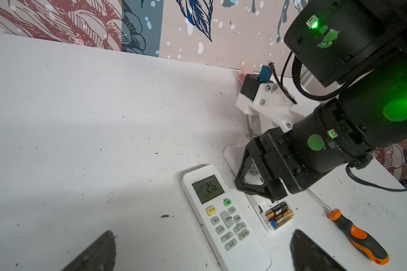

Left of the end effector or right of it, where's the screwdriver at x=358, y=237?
right
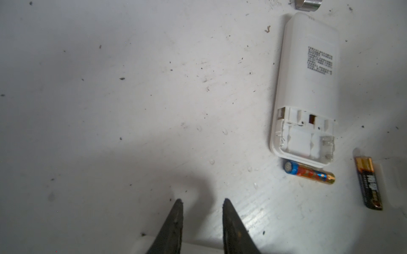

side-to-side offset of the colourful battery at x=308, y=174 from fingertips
8.5 centimeters right
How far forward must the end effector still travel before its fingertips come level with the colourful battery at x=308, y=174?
about 2.2 centimeters
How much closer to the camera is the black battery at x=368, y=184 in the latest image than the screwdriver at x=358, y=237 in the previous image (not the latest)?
13.5 centimeters
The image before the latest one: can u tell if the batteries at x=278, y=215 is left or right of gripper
right
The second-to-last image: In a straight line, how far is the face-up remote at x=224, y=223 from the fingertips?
about 12.6 centimeters
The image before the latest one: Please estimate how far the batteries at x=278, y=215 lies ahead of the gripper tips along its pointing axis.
about 11.2 centimeters
